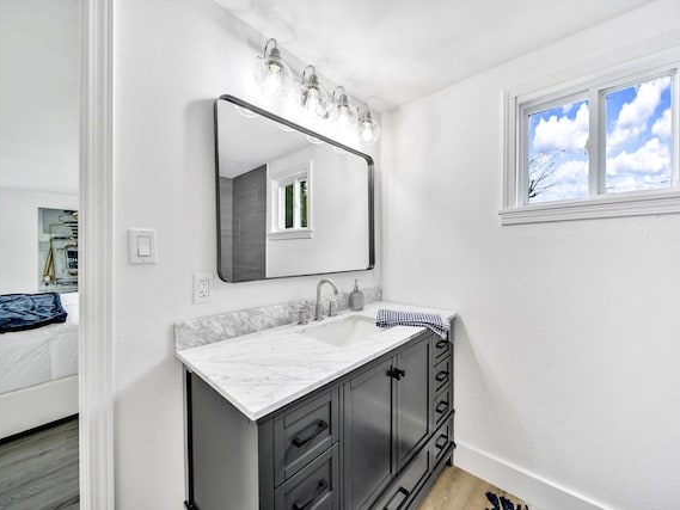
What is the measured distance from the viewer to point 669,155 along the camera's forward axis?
3.73 feet

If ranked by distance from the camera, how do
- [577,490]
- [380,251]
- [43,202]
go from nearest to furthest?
[577,490]
[380,251]
[43,202]

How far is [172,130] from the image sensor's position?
1138 millimetres

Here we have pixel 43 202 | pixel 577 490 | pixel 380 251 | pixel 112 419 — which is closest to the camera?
pixel 112 419

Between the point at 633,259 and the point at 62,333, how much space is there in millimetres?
3435

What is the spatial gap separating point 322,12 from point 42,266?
5.33 meters

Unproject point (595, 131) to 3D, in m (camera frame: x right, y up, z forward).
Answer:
(1.26, 0.60, 1.32)

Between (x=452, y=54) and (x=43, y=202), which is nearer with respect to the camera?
(x=452, y=54)

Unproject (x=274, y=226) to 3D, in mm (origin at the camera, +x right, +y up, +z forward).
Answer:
(-326, 144, 1455)

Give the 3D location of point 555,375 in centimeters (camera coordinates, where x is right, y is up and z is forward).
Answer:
(108, -61, 136)

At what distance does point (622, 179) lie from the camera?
1.26m

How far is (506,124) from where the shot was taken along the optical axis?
150 cm

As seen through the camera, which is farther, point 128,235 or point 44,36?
point 44,36

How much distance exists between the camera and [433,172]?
1.81 meters

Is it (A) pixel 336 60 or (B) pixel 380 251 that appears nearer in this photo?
(A) pixel 336 60

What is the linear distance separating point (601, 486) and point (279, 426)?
157cm

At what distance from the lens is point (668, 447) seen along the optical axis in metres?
1.09

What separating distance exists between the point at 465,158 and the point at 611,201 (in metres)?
0.74

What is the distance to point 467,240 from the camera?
1654 mm

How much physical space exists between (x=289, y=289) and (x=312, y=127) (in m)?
0.94

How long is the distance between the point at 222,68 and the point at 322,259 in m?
1.03

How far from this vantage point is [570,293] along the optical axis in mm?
1313

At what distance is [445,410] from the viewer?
164cm
